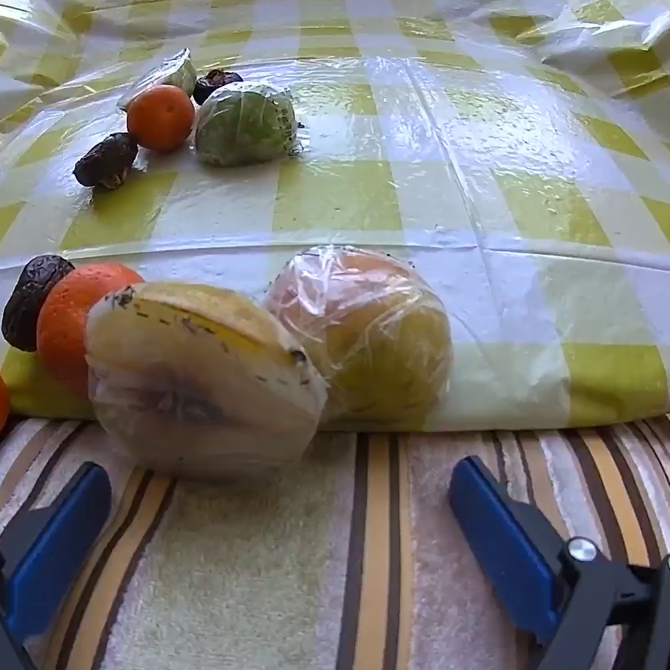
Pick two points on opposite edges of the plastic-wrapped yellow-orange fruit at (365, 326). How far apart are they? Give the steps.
Actual size ≈ 6.2 cm
Edge pixels: (322, 247), (419, 427)
Apparent size = √((419 - 322)² + (427 - 247)²) = 204 px
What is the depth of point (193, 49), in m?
0.354
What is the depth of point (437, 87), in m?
0.241
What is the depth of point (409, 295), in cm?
10.8
